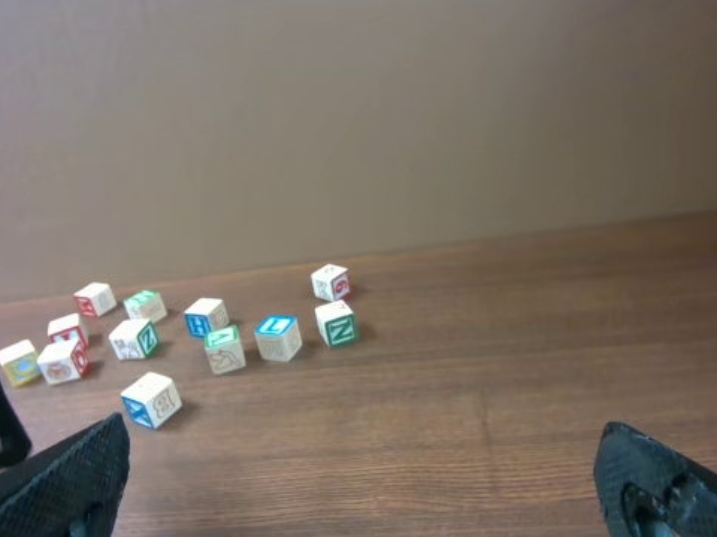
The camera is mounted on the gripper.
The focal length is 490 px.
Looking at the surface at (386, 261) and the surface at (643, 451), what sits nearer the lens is the surface at (643, 451).
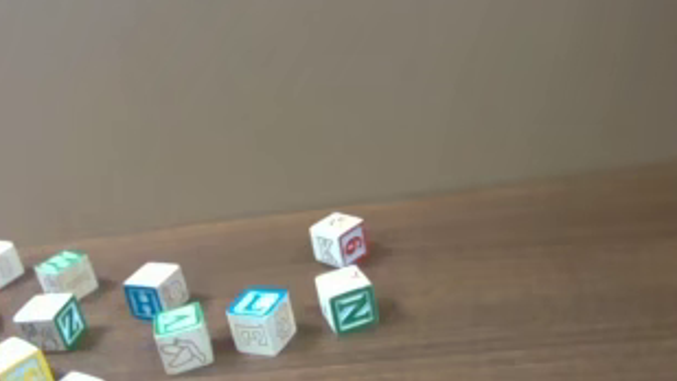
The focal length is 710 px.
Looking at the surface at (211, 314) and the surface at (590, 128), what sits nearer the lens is the surface at (211, 314).
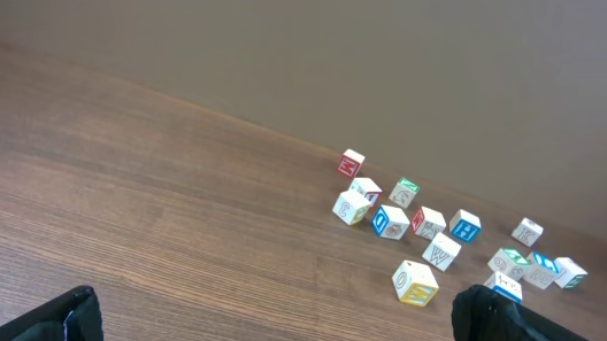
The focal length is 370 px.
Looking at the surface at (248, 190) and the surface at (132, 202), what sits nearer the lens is the surface at (132, 202).
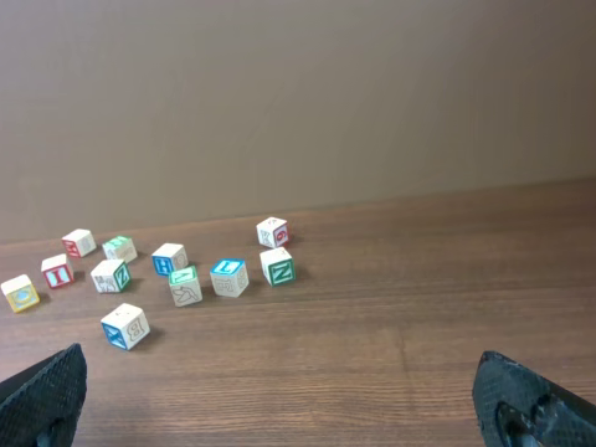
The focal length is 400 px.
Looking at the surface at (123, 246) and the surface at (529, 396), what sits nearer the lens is the surface at (529, 396).
